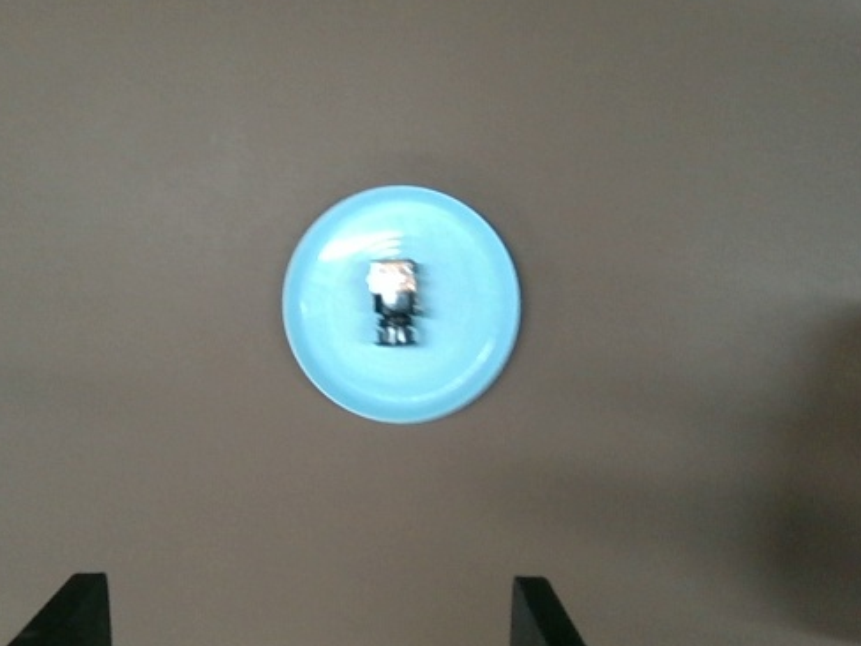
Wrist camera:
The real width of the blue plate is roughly 18.7 cm.
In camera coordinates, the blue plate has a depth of 53.7 cm.
